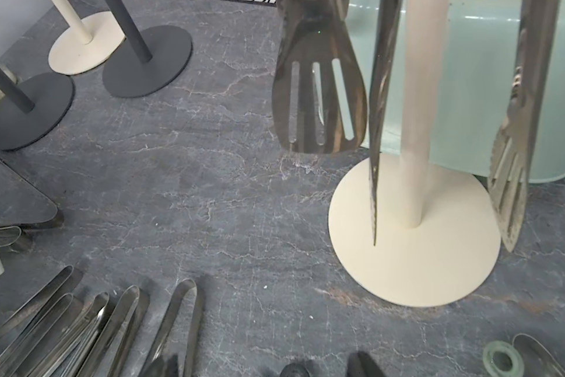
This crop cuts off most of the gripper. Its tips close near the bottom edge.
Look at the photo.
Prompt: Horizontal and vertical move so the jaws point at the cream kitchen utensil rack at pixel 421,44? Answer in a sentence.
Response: The sideways and vertical offset from the gripper's axis to the cream kitchen utensil rack at pixel 421,44 is 7.8 cm right and 4.5 cm up.

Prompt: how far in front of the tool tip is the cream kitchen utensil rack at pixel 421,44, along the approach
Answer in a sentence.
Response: In the gripper's forward direction, the gap from the tips to the cream kitchen utensil rack at pixel 421,44 measures 13.2 cm.

